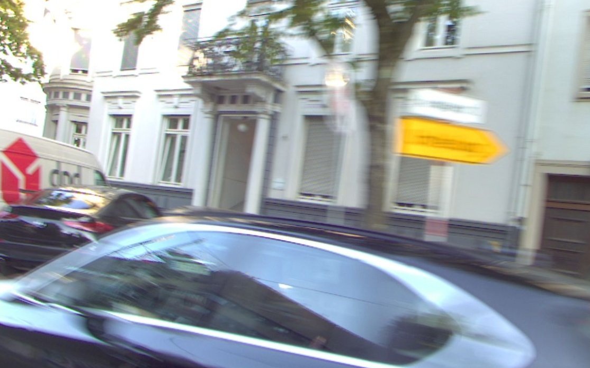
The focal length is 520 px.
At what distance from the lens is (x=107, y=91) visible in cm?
1905

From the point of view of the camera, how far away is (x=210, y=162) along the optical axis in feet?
51.6

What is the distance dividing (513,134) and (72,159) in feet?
31.7

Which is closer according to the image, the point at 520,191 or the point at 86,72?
the point at 520,191

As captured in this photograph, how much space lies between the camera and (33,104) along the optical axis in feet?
115

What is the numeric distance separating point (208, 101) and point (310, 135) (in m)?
3.46

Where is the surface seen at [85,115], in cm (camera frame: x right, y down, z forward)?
(-808, -249, 2114)

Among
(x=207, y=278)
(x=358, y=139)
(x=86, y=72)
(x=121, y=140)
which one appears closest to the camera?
(x=207, y=278)

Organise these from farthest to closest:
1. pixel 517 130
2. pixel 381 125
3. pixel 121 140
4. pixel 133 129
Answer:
1. pixel 121 140
2. pixel 133 129
3. pixel 517 130
4. pixel 381 125

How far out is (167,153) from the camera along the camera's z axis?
1760 centimetres

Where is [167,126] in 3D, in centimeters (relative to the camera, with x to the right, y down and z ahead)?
(-414, -178, 1760)

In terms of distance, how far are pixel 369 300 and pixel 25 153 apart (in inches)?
358

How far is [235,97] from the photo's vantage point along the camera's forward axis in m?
15.4

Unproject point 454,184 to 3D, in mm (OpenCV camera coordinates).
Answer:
(3560, 12, 11449)

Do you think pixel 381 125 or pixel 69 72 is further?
pixel 69 72

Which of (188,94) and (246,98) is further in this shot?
(188,94)

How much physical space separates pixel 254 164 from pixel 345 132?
9246mm

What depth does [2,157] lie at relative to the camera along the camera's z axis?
9.59 metres

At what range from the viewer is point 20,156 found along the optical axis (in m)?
10.1

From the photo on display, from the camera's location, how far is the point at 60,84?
20.9 meters

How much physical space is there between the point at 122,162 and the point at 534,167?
45.7 ft

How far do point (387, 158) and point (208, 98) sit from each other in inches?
386

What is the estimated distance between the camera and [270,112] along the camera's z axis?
14471 mm
